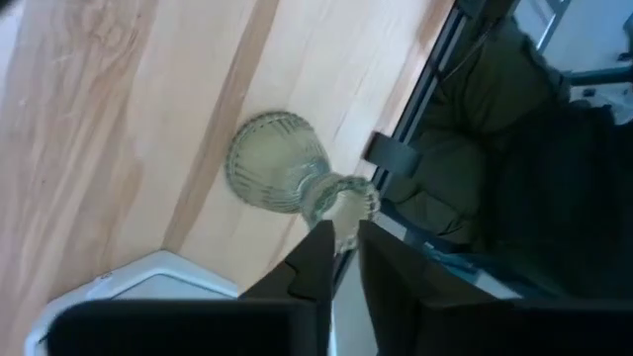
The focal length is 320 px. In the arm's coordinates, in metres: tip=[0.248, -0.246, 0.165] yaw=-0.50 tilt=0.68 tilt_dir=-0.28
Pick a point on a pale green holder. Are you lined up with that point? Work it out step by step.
Pale green holder: at (280, 177)
Going straight down, the gripper lands at: (211, 177)
Gap right in the image ≈ 0.024 m
Gap up in the image ≈ 0.004 m
Image right, in the arm's axes = (cos(yaw), sin(yaw)) = (cos(-0.50), sin(-0.50)) = (0.878, -0.479)
Image up, in the arm's axes = (-sin(yaw), cos(yaw)) = (0.479, 0.878)
Move = gap right * image right + gap up * image up = 0.024 * (0.878, -0.479) + 0.004 * (0.479, 0.878) = (0.023, -0.008) m
New position = tip + move = (0.248, -0.246) + (0.023, -0.008) = (0.271, -0.254) m
Distance to move = sqrt(0.023^2 + (-0.008)^2) = 0.024 m
Lined up (within 0.02 m)? 0.024 >= 0.02, so no
